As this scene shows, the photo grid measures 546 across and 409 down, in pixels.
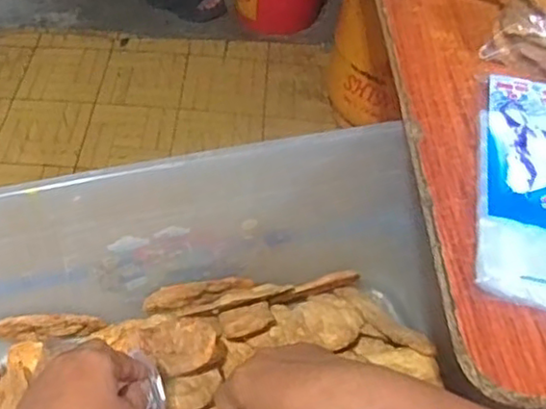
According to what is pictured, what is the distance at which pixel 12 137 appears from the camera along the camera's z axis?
1.35 meters

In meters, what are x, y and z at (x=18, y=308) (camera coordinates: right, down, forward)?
(-0.257, 0.105, 0.618)

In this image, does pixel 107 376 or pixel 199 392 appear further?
pixel 199 392

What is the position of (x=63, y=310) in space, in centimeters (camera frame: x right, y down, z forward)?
(-21.4, 10.8, 63.1)

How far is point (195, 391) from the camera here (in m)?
0.55

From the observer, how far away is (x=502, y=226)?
0.43 metres

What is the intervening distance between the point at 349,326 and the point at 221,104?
959mm

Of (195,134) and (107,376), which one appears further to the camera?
(195,134)

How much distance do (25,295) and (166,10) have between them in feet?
4.40

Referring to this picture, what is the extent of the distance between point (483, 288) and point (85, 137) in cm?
112.7

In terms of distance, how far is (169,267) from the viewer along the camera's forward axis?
0.62 metres

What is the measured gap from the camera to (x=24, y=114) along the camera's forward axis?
1.40 meters

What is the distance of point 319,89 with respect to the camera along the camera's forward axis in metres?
1.55

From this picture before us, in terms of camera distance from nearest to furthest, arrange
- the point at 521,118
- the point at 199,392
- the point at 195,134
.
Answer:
the point at 521,118 < the point at 199,392 < the point at 195,134

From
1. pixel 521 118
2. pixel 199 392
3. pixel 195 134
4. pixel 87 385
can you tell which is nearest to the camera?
pixel 87 385

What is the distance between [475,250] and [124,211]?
27.7 centimetres

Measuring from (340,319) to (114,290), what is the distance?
220 millimetres

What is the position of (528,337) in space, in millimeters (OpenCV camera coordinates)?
(145, 75, 405)

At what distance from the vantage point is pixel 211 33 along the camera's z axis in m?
1.74

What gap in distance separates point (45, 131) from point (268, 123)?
51.6cm

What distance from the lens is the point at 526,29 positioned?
1.733ft

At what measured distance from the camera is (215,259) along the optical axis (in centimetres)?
61.9

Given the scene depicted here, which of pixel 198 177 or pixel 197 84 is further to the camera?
pixel 197 84
